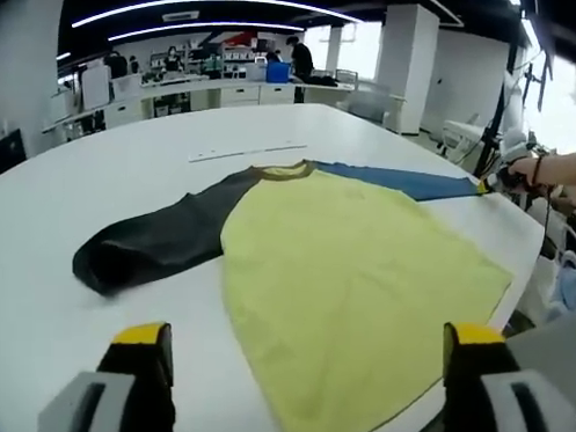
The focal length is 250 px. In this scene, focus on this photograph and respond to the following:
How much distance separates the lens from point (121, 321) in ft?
0.636

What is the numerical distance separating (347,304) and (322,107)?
3.501 ft

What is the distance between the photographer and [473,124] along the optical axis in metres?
2.297

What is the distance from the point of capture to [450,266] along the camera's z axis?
27.2cm

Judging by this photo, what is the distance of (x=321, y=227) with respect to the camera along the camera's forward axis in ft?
1.079

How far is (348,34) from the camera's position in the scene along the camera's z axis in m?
4.591

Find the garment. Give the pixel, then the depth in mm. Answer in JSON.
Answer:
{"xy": [352, 264], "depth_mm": 277}

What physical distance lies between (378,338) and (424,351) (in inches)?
2.00

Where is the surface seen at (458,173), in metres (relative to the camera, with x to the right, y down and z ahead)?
(0.484, -0.129, 0.570)

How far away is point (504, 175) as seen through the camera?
1.187 ft

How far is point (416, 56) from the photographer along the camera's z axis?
3103mm

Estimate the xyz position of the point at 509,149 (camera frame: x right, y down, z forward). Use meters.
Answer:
(0.465, -0.149, 0.345)

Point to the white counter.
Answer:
(27, 288)

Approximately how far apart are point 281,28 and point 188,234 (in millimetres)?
7146

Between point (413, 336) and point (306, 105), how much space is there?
112.0 cm

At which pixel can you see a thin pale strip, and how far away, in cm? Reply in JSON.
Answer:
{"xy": [248, 153], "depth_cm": 54.6}

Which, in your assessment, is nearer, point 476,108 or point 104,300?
point 104,300

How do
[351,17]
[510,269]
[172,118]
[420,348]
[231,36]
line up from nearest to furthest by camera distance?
1. [420,348]
2. [510,269]
3. [172,118]
4. [351,17]
5. [231,36]

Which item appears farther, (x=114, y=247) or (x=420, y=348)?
(x=114, y=247)

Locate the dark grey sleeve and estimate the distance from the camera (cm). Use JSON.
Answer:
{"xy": [155, 242], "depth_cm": 28.4}

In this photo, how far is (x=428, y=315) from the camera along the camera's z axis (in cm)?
21.5
